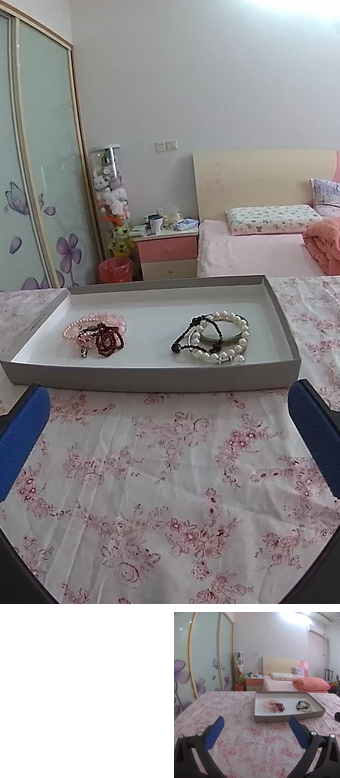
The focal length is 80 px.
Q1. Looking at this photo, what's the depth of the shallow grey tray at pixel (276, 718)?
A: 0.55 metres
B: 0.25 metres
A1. B

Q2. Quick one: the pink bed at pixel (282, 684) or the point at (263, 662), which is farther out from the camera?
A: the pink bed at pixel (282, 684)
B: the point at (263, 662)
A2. B

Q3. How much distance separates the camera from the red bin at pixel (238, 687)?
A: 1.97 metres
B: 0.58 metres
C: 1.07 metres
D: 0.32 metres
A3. A

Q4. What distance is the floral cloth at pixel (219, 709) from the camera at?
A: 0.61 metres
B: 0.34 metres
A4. B

